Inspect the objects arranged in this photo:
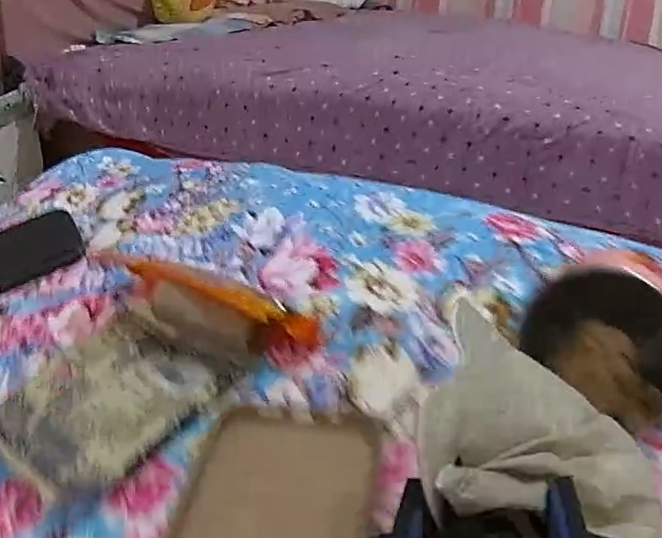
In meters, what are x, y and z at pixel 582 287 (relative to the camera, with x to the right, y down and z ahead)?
(0.099, 0.006, 0.217)

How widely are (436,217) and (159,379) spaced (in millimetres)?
209

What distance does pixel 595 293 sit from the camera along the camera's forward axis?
0.21m

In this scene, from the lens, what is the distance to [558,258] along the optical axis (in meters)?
0.34

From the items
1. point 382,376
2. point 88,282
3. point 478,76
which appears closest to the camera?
point 382,376

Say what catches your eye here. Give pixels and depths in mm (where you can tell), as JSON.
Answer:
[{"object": "crumpled grey paper wad", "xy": [529, 437], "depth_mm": 116}, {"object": "pink cup", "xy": [635, 336], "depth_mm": 209}, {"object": "clear plastic wrapper", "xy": [103, 402]}, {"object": "orange snack wrapper", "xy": [219, 296], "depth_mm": 269}]

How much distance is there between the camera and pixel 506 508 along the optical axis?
0.340ft

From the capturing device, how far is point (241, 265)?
14.25 inches

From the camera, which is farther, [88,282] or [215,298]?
[88,282]

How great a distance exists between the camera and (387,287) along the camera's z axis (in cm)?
32.9

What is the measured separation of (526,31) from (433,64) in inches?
37.16

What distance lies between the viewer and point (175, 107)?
118.4cm

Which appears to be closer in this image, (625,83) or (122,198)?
(122,198)

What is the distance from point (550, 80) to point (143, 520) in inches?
41.17

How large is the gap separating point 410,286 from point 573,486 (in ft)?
0.77

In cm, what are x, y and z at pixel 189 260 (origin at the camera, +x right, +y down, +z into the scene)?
(-9.2, -0.7, 37.2)

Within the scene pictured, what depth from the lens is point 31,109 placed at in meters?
1.38

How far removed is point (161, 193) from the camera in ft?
1.52
